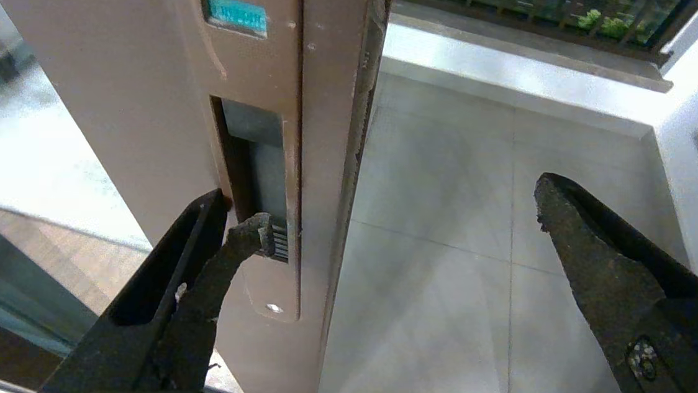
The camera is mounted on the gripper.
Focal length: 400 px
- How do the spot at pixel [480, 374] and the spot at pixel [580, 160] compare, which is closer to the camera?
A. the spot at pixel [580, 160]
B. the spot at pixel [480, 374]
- B
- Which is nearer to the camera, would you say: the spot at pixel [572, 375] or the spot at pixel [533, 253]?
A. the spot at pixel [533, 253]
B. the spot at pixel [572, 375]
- B
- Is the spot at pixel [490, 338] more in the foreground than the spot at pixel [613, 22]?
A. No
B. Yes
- B
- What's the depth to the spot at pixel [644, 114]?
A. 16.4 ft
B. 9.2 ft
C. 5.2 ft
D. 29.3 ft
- C
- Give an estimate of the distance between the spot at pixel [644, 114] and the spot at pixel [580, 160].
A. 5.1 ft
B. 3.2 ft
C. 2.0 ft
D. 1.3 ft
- D
